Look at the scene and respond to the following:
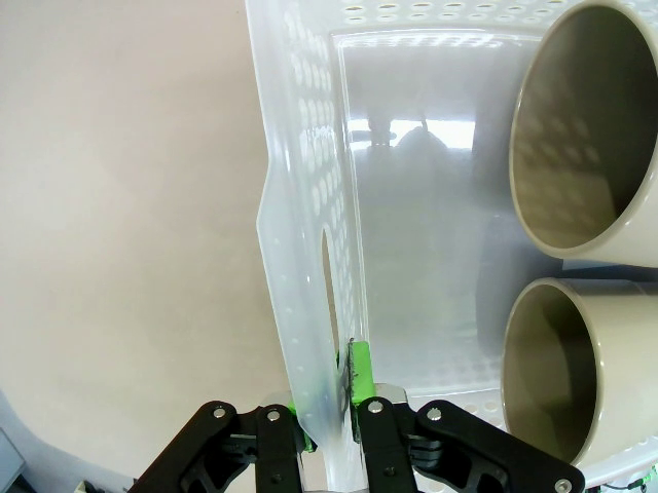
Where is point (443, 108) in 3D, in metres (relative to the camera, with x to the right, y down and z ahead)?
(0.051, -0.064, 0.152)

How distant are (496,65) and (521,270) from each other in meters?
0.103

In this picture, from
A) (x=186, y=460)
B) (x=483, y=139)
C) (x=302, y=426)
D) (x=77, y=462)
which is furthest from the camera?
(x=77, y=462)

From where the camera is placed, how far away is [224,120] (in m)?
0.156

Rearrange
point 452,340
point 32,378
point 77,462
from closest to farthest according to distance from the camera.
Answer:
point 452,340, point 32,378, point 77,462

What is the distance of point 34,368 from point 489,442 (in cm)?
36.1

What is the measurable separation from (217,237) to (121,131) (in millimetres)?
75

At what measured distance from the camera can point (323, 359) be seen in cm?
10.2

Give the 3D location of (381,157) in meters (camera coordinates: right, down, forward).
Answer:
(0.024, -0.042, 0.163)

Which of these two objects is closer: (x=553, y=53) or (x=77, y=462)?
(x=553, y=53)

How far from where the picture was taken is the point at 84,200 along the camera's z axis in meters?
0.180

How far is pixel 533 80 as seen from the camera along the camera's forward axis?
0.126 m

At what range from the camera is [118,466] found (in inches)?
11.64

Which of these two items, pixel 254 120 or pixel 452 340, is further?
pixel 452 340

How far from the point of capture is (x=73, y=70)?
5.94 inches

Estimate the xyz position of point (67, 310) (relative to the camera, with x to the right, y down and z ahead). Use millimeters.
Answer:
(-185, 42, 216)

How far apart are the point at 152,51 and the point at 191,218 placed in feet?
0.281

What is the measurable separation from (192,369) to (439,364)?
150 mm

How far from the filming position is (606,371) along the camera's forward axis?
0.096 m

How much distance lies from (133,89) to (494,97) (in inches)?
6.74

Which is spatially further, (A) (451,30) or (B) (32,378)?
(B) (32,378)

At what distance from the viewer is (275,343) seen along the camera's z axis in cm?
20.0

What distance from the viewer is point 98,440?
0.919 ft
